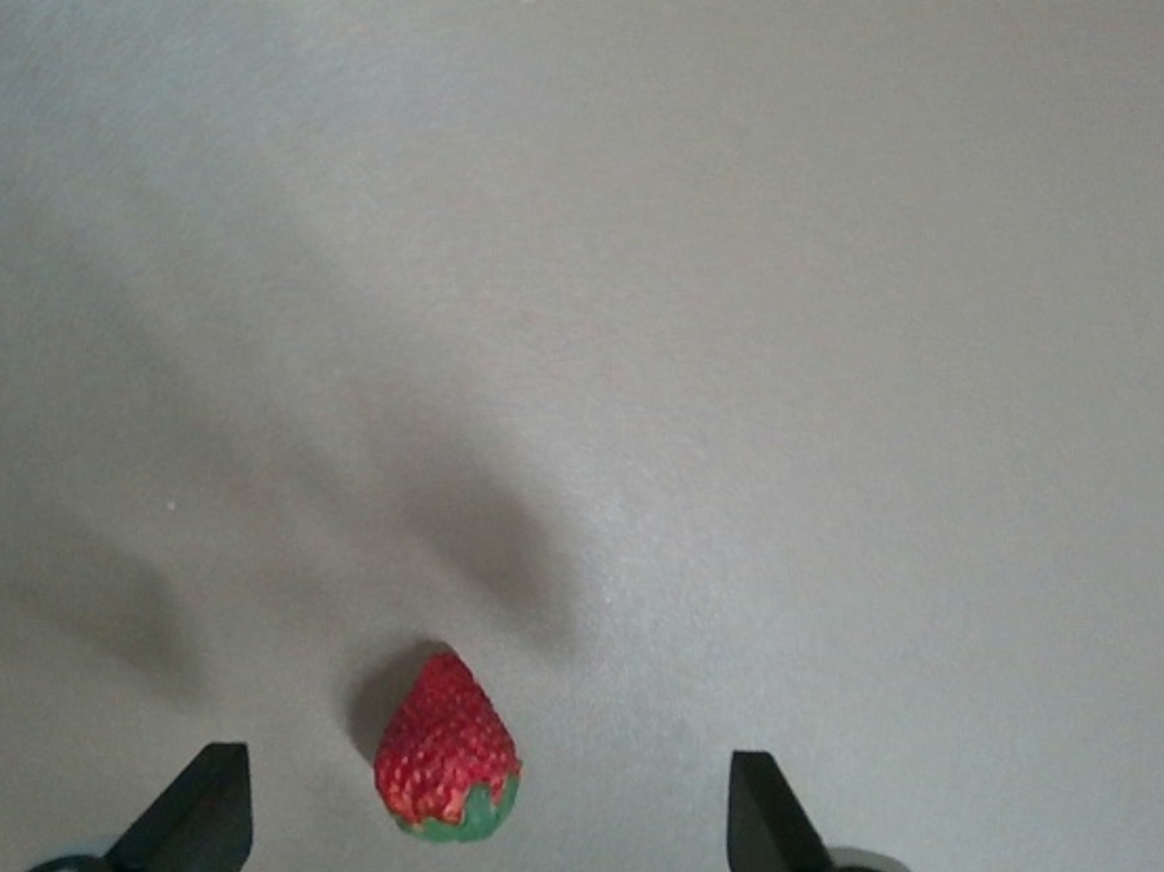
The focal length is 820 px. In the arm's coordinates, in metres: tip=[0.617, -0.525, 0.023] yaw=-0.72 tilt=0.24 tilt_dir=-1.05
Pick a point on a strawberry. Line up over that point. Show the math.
Strawberry: at (448, 767)
Going straight down, the gripper lands at: (491, 795)
Gap right in the image ≈ -0.007 m
Gap up in the image ≈ 0.007 m
Image right, in the arm's axes = (cos(yaw), sin(yaw)) = (cos(-0.72), sin(-0.72)) = (0.752, -0.659)
Image up, in the arm's axes = (-sin(yaw), cos(yaw)) = (0.659, 0.752)
Move = gap right × image right + gap up × image up = -0.007 × (0.752, -0.659) + 0.007 × (0.659, 0.752) = (-0.001, 0.010) m
Goal = tip + move = (0.617, -0.525) + (-0.001, 0.010) = (0.616, -0.515) m
Length of the move = √((-0.001)² + 0.010²) = 0.010 m
Lined up to begin with (within 0.02 m)? 0.010 < 0.02, so yes
